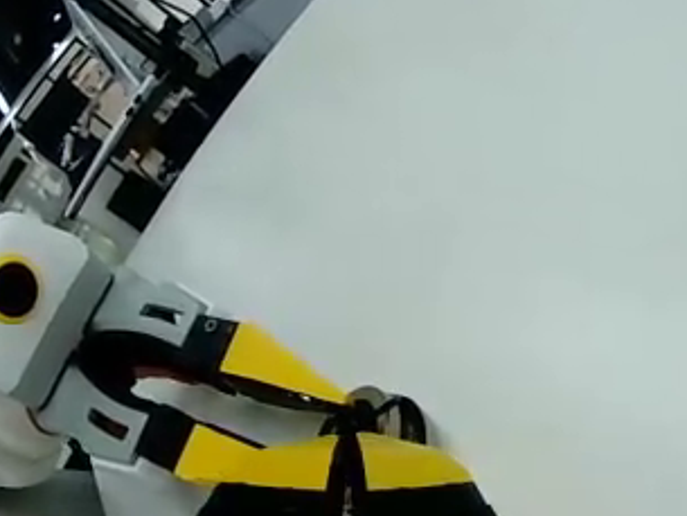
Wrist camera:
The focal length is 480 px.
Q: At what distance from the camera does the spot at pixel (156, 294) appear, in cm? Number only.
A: 19.2
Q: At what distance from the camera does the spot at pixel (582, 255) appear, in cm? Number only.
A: 14.2
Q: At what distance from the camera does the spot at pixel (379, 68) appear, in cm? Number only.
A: 34.1
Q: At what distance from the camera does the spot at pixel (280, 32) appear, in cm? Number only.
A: 219.0
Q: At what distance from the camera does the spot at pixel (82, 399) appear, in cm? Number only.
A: 16.9
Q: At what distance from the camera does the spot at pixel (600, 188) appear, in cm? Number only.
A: 14.9
